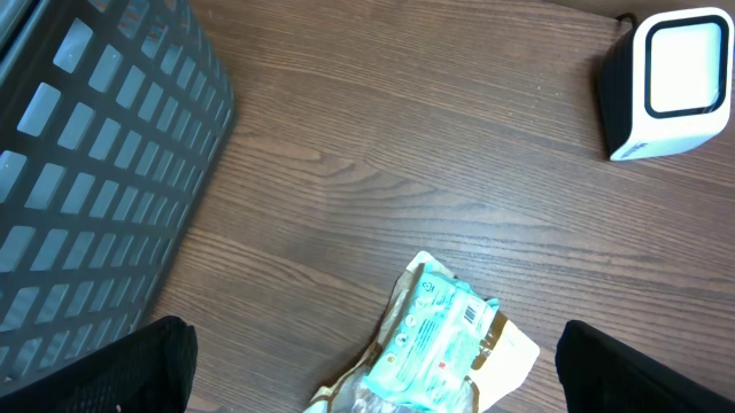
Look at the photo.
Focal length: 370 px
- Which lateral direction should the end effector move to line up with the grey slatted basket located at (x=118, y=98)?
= left
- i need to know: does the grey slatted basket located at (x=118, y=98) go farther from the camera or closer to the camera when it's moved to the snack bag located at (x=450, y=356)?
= farther
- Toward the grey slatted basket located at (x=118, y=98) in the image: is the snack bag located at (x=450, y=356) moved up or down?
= up
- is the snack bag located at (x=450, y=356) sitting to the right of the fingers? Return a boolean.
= true
